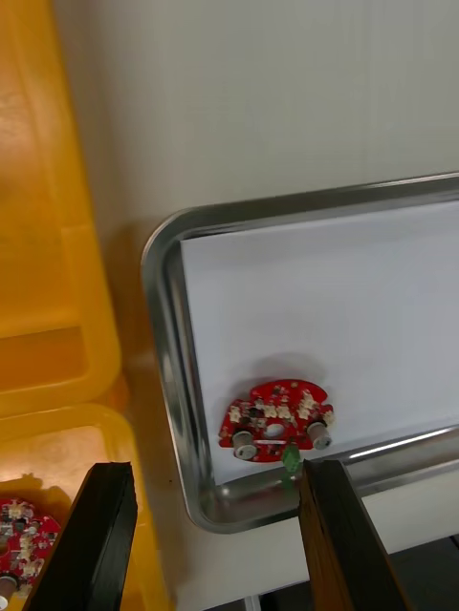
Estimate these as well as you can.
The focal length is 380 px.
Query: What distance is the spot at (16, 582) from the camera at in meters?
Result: I'd estimate 0.289 m.
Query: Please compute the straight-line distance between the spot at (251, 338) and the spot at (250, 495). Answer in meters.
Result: I get 0.140 m.
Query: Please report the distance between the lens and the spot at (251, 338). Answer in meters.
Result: Depth: 0.282 m.
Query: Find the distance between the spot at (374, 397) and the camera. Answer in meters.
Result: Its depth is about 0.324 m.
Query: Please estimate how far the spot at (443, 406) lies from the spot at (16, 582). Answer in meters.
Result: The distance is about 0.388 m.
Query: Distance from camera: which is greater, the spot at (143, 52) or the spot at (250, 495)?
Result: It would be the spot at (250, 495).
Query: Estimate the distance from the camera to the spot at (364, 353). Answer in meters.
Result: That's 0.308 m.
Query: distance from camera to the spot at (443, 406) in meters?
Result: 0.345 m.
